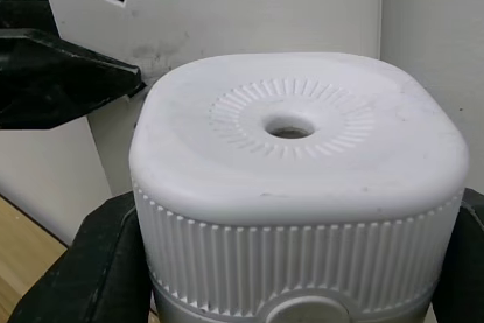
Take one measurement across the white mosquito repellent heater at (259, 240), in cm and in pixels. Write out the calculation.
Physical span: about 4.9 cm
Endpoints: (144, 240), (449, 240)
Span in pixels = 449 - 144 = 305 px
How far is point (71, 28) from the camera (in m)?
0.127
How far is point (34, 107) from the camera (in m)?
0.121
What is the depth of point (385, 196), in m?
0.063
